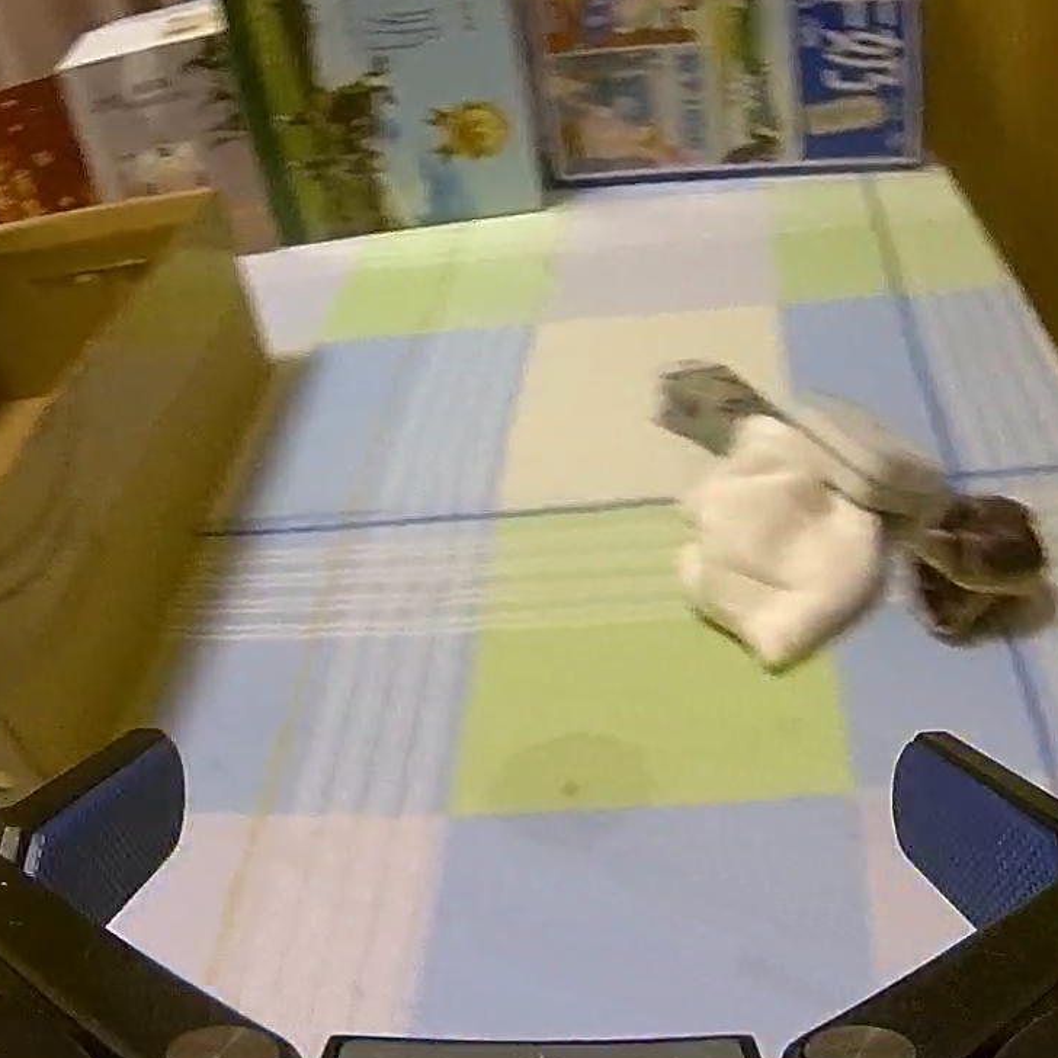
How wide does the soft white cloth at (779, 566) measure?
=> 8.5 cm
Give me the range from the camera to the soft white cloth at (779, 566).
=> 43.0 cm
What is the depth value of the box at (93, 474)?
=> 44.2 cm
